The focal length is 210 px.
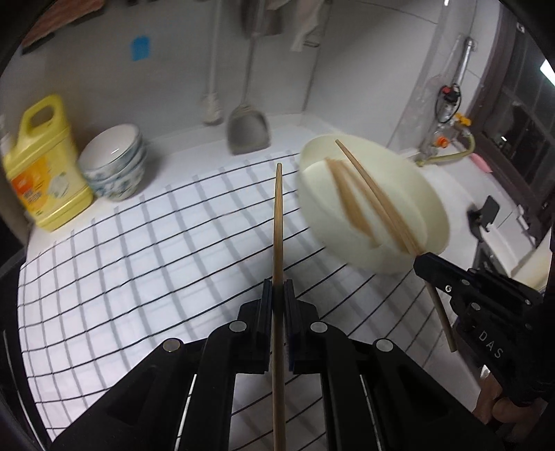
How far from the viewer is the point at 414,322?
246mm

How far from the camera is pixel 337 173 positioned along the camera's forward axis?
0.380 m

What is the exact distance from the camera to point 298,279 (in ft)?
0.879

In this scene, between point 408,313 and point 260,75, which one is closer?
point 408,313

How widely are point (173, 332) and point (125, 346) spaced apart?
6.8 centimetres

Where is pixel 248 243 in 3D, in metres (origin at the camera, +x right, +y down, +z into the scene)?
(-0.040, 0.015, 0.287)

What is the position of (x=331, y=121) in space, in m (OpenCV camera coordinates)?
(0.139, -0.286, 0.486)

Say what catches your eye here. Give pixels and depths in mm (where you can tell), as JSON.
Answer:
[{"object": "wooden chopstick", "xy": [278, 222], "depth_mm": 153}, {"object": "checked cloth", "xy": [138, 249], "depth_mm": 248}, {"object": "metal spatula", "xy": [248, 128], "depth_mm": 372}, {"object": "cream tub", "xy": [433, 222], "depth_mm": 324}, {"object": "yellow detergent bottle", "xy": [45, 166]}]

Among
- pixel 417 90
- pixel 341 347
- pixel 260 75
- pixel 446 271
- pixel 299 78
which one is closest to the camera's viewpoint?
pixel 341 347

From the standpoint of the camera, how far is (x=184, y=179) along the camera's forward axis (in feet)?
1.084

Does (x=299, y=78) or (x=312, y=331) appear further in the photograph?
(x=299, y=78)

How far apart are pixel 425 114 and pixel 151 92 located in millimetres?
637

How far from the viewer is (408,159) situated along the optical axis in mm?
530

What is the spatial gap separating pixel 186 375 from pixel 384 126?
50.1 centimetres

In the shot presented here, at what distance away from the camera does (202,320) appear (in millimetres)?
214

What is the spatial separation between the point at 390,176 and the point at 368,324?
1.069ft

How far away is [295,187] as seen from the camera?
1.228 feet

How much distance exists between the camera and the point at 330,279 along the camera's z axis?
27.5cm
